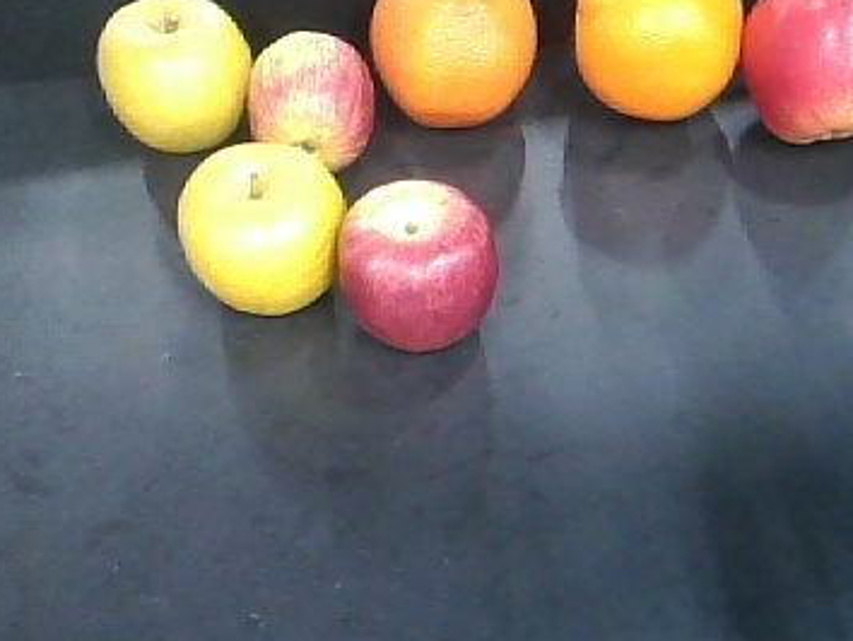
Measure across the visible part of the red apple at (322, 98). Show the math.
Real span ≈ 6.5 cm
Opposite edges: (254, 70), (371, 119)
Apparent span = √((371 − 254)² + (119 − 70)²) = 127 px
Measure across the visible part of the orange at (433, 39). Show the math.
Real span ≈ 8.9 cm
Opposite edges: (372, 39), (536, 39)
Apparent span = 536 − 372 = 164 px
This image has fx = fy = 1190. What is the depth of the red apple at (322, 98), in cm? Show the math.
Depth = focal length × real span / apparent span = 1190 × 6.5 / 127 = 60.9 cm
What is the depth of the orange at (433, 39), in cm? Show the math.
Depth = focal length × real span / apparent span = 1190 × 8.9 / 164 = 64.6 cm
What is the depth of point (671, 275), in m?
0.622
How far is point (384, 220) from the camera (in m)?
0.553
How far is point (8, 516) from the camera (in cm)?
53.3
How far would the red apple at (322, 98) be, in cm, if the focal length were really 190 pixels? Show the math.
Depth = focal length × real span / apparent span = 190 × 6.5 / 127 = 9.7 cm
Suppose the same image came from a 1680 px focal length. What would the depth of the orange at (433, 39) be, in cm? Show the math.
Depth = focal length × real span / apparent span = 1680 × 8.9 / 164 = 91.2 cm
